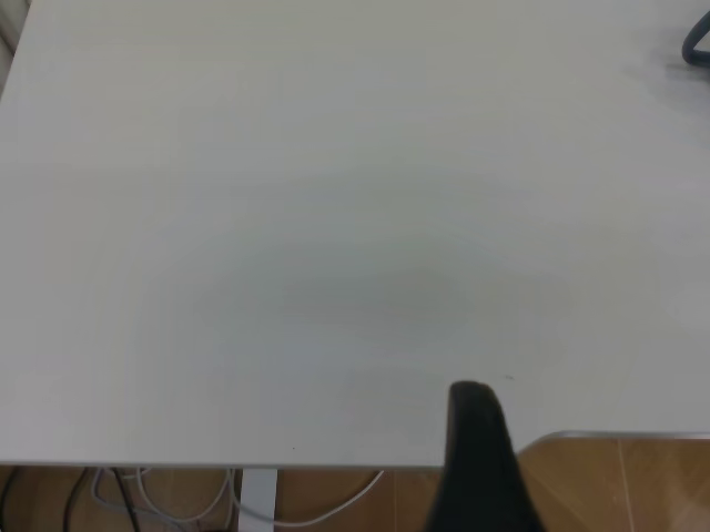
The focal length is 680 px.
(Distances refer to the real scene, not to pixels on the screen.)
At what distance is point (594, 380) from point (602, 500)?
2.979ft

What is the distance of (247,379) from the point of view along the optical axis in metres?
0.474

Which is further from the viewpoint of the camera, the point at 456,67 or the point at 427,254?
the point at 456,67

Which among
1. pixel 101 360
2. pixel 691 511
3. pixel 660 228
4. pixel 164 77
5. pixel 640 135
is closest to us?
pixel 101 360

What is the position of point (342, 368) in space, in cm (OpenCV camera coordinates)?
(-1.4, 6.6, 47.6)

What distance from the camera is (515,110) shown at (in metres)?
0.569

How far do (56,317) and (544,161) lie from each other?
1.282ft

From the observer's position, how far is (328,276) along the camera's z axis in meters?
0.507

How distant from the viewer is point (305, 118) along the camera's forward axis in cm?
57.0

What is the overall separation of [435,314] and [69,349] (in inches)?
10.32

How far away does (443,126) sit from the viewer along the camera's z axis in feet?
1.850

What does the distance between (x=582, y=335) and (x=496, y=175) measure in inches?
5.68

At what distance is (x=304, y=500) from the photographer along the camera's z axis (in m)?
1.243

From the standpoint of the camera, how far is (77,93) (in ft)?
1.920

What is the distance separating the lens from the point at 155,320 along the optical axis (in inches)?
19.45

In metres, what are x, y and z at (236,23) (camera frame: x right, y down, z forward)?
(-0.113, -0.226, 0.616)

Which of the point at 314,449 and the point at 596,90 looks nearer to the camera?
the point at 314,449

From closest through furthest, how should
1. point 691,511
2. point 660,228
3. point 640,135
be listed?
point 660,228
point 640,135
point 691,511

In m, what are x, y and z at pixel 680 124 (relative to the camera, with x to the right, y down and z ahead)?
(0.259, -0.122, 0.559)

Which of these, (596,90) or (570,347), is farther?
(596,90)

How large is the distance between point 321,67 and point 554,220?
0.787ft

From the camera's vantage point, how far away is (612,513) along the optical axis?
1250 millimetres

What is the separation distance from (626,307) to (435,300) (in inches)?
5.36
